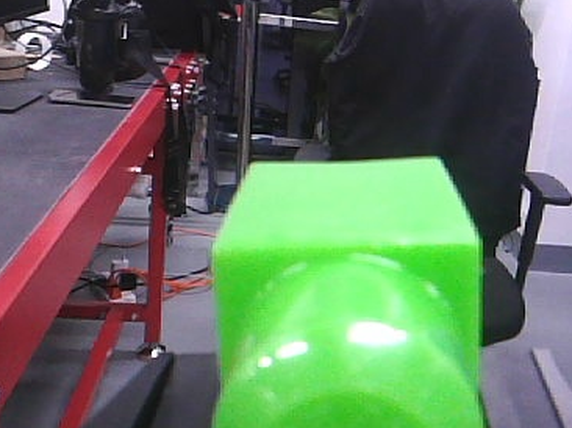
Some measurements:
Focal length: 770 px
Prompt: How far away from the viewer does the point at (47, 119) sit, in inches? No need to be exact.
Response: 55 inches.

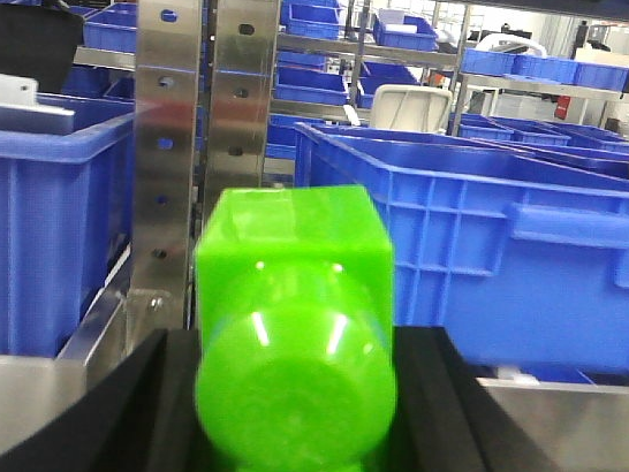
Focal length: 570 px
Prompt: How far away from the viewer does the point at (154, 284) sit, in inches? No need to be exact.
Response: 20 inches.

